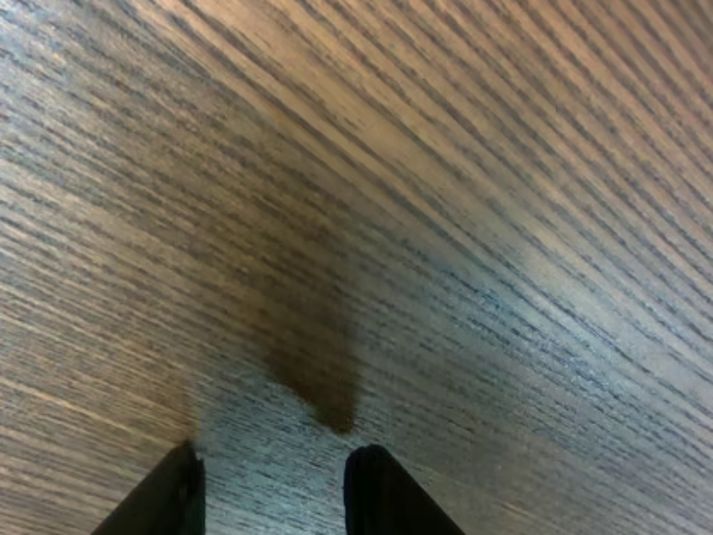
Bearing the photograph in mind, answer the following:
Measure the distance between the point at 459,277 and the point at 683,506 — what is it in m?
0.093

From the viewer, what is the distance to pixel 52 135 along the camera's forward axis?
7.0cm

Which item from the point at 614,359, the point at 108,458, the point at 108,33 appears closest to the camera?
the point at 108,33

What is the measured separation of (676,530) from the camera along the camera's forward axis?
0.145 metres

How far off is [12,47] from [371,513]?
81mm

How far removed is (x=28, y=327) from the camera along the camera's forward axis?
0.078 meters

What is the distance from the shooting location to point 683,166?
0.343 ft

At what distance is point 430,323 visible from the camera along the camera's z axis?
0.100 metres

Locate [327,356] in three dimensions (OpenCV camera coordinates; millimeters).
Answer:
(-5, 15, 96)

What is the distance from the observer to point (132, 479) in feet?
0.304

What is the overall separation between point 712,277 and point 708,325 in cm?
1.1

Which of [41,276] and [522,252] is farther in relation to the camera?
[522,252]

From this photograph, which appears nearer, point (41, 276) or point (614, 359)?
point (41, 276)

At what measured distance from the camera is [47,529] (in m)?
0.091

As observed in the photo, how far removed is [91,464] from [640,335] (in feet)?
0.349

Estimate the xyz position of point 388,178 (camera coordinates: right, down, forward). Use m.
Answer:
(0.005, -0.014, 0.088)

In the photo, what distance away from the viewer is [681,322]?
0.119m

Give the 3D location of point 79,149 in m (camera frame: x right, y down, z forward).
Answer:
(-0.038, -0.016, 0.072)

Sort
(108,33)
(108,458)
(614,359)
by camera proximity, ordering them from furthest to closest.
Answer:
(614,359) → (108,458) → (108,33)

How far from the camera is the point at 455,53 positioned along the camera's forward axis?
0.277 feet

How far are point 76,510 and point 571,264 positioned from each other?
9.9 centimetres

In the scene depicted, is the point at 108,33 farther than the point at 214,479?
No

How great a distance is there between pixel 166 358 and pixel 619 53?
0.087 meters
